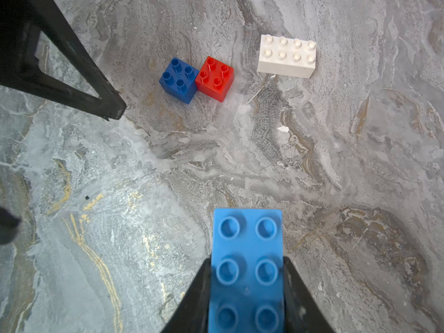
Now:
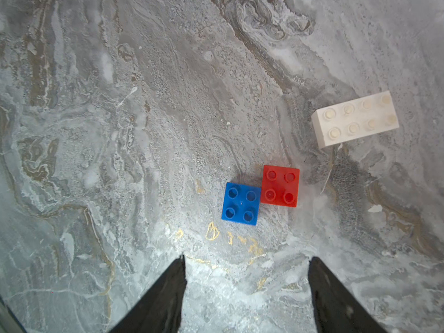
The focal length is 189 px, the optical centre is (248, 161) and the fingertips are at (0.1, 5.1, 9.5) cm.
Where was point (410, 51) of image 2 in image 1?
[343, 34]
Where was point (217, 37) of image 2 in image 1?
out of view
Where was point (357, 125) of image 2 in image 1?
[286, 53]
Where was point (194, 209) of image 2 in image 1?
[141, 78]
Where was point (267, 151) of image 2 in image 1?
[217, 58]
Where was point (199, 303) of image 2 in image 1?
[112, 152]
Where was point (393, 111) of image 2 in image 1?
[314, 57]
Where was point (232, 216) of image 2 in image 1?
[167, 78]
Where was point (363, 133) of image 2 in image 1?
[289, 61]
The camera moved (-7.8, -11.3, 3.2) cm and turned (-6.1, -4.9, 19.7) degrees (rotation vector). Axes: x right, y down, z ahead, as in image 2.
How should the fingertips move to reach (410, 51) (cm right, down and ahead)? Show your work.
Same point in image 1: (343, 34)
Lens distortion: small
Without the rotation = (343, 34) rotated by (6.1, 4.9, -19.7) degrees = (314, -35)
Disparity in x = 314 − 410 = -96 px
Pixels from centre = 314 − 248 = 66 px
Depth = (focal length × move right − pixels from centre × move ahead) / disparity = (189 × (-7.8) − 66 × 3.2) / (-96) = (-1474.2 − 211.2) / (-96) = -1685.4 / (-96) = 17.6 cm
Right of the camera ≈ 15.2 cm
Down from the camera ≈ -9.6 cm
Offset = (right, down, depth) − fingertips = (15.2, -9.6, 17.6) − (0.1, 5.1, 9.5) = (15.1, -14.7, 8.1) cm
Between the fingers? no
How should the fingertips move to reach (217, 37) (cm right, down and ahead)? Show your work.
Same point in image 1: out of view, so can't triangulate
Estimated depth ≈ 19.8 cm
Right of the camera ≈ -3.2 cm
Down from the camera ≈ -12.1 cm
Offset = (right, down, depth) − fingertips = (-3.2, -12.1, 19.8) − (0.1, 5.1, 9.5) = (-3.3, -17.2, 10.3) cm
Between the fingers? no
